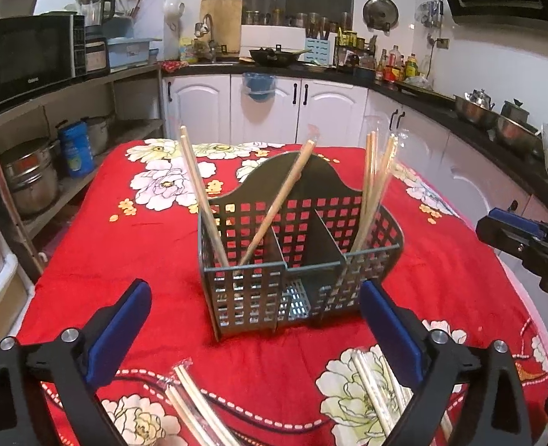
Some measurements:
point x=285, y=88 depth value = 52.6 in
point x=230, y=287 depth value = 7.7 in
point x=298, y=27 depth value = 60.9 in
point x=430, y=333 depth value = 2.8 in
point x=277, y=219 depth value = 10.0 in
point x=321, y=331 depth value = 9.9 in
